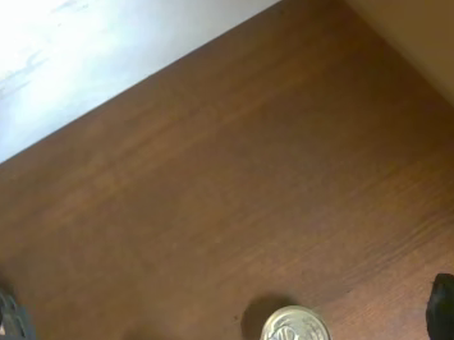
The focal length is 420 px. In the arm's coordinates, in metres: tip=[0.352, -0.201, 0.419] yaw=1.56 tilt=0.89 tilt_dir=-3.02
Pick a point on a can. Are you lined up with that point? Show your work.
Can: pixel (294, 339)
Spot straight below the gripper: (276, 334)
Offset right in the image ≈ 0.020 m
Offset up in the image ≈ -0.005 m
Image right, in the arm's axes = (cos(yaw), sin(yaw)) = (cos(1.56), sin(1.56)) = (0.011, 1.000)
Image up, in the arm's axes = (-sin(yaw), cos(yaw)) = (-1.000, 0.011)
Move = offset right · image right + offset up · image up = 0.020 · (0.011, 1.000) + (-0.005) · (-1.000, 0.011) = (0.005, 0.020) m
Target = tip + move = (0.352, -0.201) + (0.005, 0.020) = (0.357, -0.181) m
Length of the move = √(0.005² + 0.020²) = 0.021 m
Lined up (within 0.02 m)? 0.021 ≥ 0.02, so no
